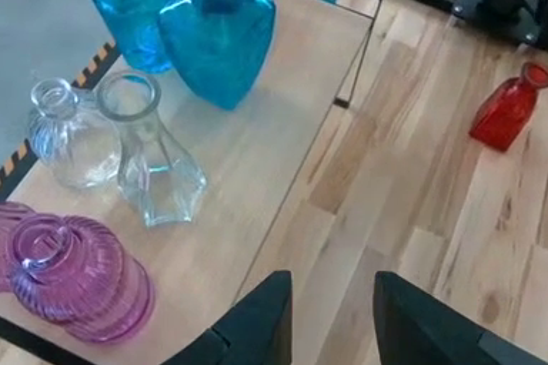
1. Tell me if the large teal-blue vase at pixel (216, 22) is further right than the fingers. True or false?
false
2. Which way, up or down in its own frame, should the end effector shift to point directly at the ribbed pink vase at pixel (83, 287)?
down
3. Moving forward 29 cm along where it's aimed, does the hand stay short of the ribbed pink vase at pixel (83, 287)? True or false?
false
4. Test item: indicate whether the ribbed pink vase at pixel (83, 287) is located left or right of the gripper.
left
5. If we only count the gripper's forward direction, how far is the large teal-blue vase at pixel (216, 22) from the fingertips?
10.3 in
